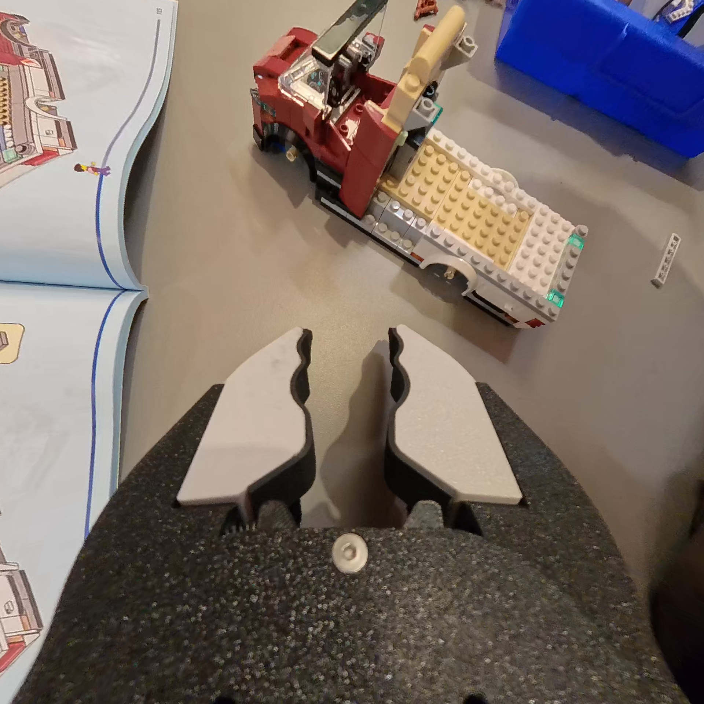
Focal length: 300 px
Compute the depth of the surface at (279, 454) in camera coordinates. 2.8 inches
Is the camera closer to the surface at (125, 114) than to the surface at (439, 158)? True or false? True
does the surface at (393, 430) exceed 7 inches in distance from the camera
True or false? False
Find the distance between the surface at (617, 383) and the camera. 7.2 inches
how far away is the surface at (529, 38) from the camera in this shot 7.7 inches
3 inches: is the surface at (232, 291) farther than that from the camera? True or false? True
